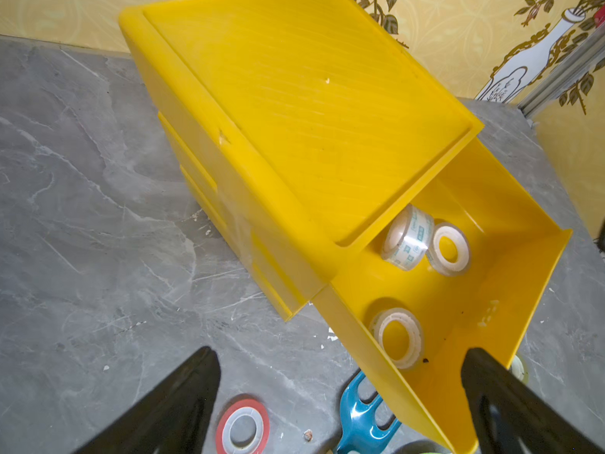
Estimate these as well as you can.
tool tip to the roll at x=410, y=229:
120 millimetres
